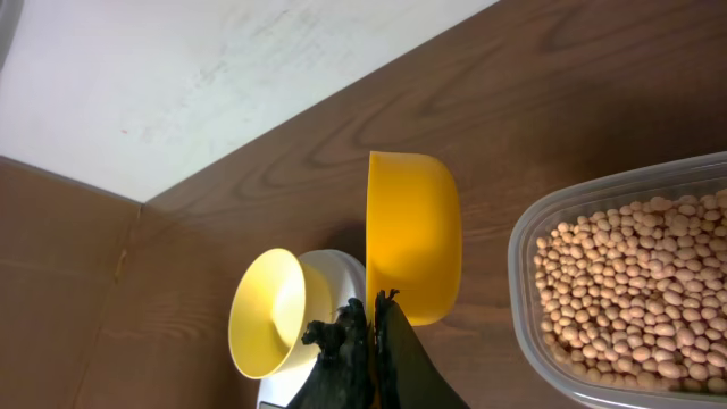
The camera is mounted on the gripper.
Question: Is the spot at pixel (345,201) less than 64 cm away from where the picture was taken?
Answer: Yes.

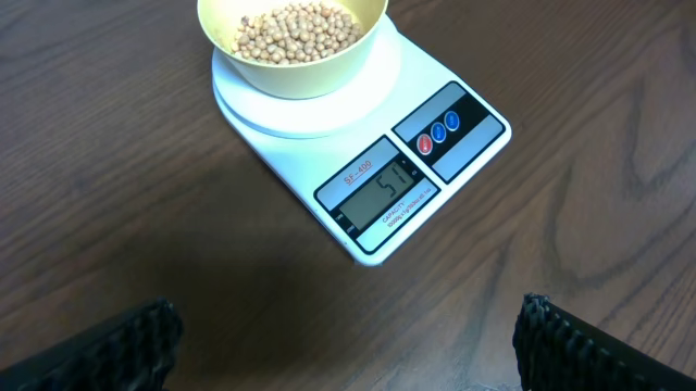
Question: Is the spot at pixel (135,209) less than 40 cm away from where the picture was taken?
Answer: Yes.

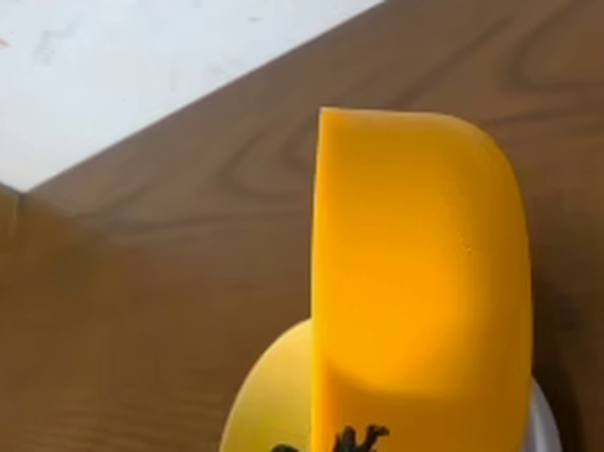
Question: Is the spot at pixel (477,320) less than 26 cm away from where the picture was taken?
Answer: Yes.

